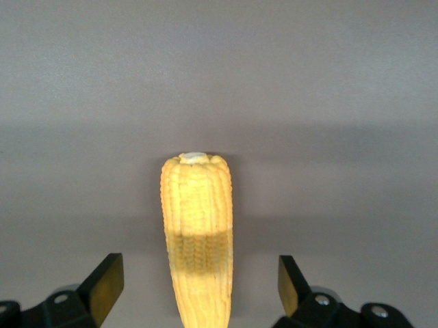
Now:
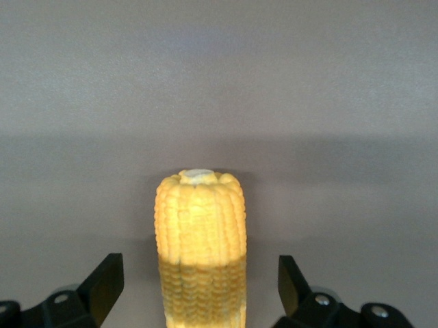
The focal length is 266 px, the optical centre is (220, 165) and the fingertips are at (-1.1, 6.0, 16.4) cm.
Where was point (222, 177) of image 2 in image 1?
[213, 158]
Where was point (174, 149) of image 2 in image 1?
[174, 136]
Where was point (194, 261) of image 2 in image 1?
[191, 223]
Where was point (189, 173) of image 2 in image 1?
[187, 155]
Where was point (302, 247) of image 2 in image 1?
[290, 221]
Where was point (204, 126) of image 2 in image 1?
[199, 117]
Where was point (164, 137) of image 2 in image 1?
[166, 126]
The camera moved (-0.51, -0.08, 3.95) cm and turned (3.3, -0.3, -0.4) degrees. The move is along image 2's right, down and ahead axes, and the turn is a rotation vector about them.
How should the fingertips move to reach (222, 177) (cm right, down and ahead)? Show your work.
In image 1: (213, 158)
Lens distortion: small
Corrected for the turn = (213, 158) rotated by (-3.3, 0.3, 0.4) degrees = (214, 173)
Disparity in x = 214 - 222 = -8 px, too small to triangulate
Estimated depth ≈ 14.5 cm
Right of the camera = (x - centre x) * depth / focal length = (222 - 220) * 14.5 / 266 = 0.1 cm
Down from the camera = (y - centre y) * depth / focal length = (177 - 165) * 14.5 / 266 = 0.7 cm
Offset = (right, down, depth) - fingertips = (0.1, 0.7, 14.5) - (-1.1, 6.0, 16.4) = (1.2, -5.3, -1.9) cm
Would the fingertips close on that exact spot? no
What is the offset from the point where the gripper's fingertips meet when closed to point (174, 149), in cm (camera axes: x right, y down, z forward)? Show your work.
In image 1: (174, 136)
Lens distortion: small
Corrected for the turn = (174, 136) rotated by (-3.3, 0.3, 0.4) degrees = (176, 151)
Disparity in x = 176 - 174 = 2 px, too small to triangulate
Estimated depth ≈ 16.9 cm
Right of the camera = (x - centre x) * depth / focal length = (174 - 220) * 16.9 / 266 = -2.9 cm
Down from the camera = (y - centre y) * depth / focal length = (149 - 165) * 16.9 / 266 = -1.0 cm
Offset = (right, down, depth) - fingertips = (-2.9, -1.0, 16.9) - (-1.1, 6.0, 16.4) = (-1.8, -7.0, 0.5) cm
Would the fingertips close on that exact spot? no
